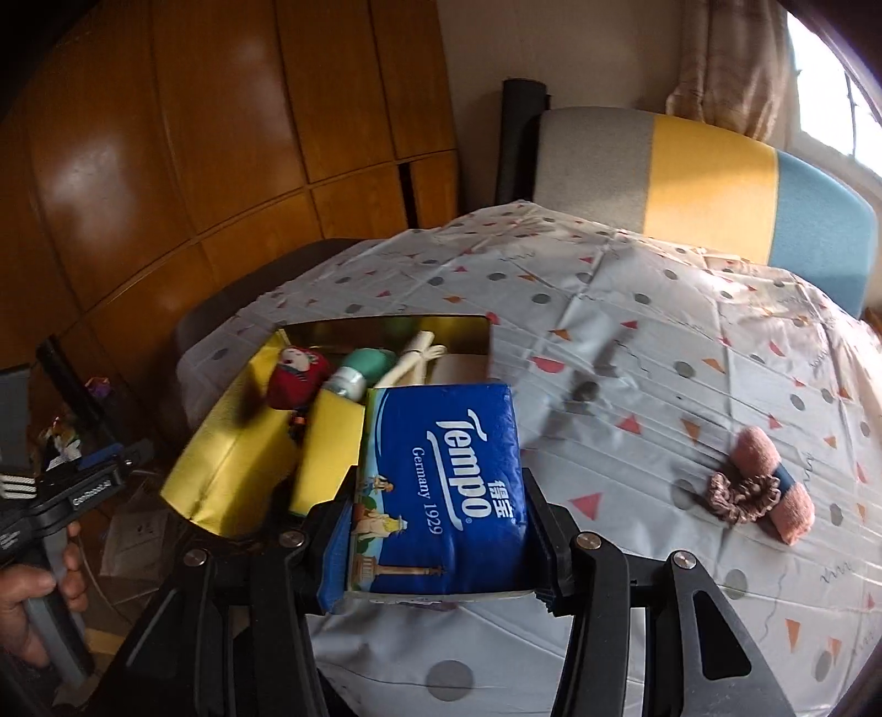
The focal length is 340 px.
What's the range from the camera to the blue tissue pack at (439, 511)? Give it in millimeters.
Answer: ~90 mm
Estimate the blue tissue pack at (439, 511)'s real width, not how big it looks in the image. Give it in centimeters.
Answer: ~4.9 cm
